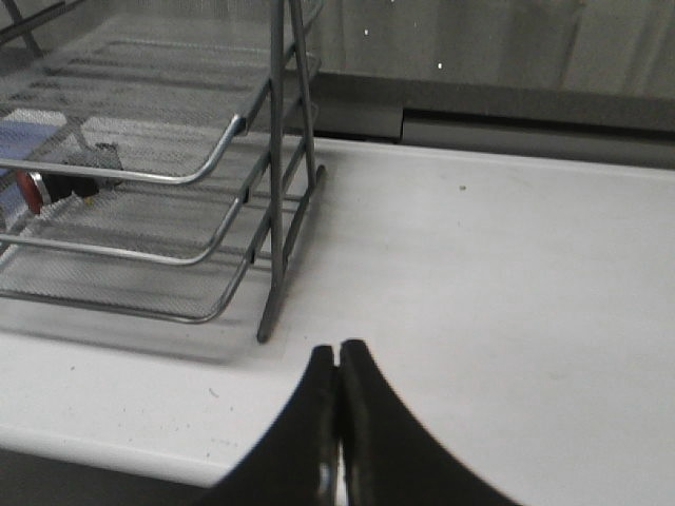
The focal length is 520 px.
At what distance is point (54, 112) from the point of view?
1.477 feet

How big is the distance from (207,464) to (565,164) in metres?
0.556

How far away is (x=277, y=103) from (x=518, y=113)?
1.207 ft

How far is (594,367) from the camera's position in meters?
0.429

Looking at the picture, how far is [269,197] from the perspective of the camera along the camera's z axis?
1.618ft

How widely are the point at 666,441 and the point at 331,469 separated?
407 mm

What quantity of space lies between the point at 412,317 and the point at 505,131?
13.20 inches

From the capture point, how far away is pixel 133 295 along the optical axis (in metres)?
0.466

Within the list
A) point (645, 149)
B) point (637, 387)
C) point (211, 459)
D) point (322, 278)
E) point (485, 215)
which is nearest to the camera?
point (211, 459)

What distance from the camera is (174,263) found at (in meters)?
0.368

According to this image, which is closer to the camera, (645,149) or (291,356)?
(291,356)

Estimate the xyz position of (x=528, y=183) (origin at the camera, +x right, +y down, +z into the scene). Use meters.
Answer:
(0.239, -0.070, 0.641)

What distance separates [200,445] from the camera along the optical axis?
373 mm

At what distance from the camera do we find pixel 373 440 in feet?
0.248

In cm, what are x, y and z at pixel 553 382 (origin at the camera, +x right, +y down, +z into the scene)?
(17.5, 11.3, 41.7)

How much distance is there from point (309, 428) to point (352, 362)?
24 mm

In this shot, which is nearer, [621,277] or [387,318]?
[387,318]

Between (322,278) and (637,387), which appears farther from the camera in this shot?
(322,278)

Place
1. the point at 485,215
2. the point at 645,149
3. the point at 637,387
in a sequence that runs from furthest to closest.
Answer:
the point at 645,149
the point at 485,215
the point at 637,387

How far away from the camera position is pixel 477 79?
2.122 ft

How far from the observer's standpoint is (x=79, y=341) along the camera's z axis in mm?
444

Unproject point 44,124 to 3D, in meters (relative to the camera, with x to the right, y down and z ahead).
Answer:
(-0.243, -0.098, 0.441)

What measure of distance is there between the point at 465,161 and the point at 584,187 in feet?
0.475
